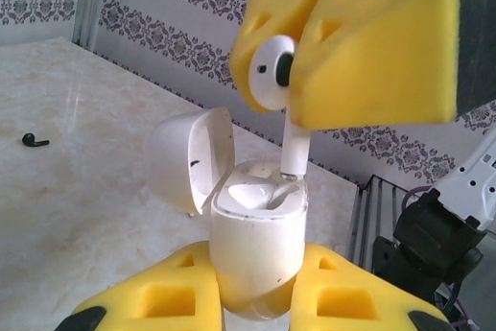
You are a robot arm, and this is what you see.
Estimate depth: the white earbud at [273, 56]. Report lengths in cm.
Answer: ~7.9 centimetres
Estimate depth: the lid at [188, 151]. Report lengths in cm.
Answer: ~7.5 centimetres
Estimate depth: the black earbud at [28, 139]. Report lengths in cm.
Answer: ~48.7 centimetres
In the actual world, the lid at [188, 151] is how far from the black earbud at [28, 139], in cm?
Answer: ~49.8 centimetres
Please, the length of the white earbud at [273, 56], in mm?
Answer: ~16 millimetres
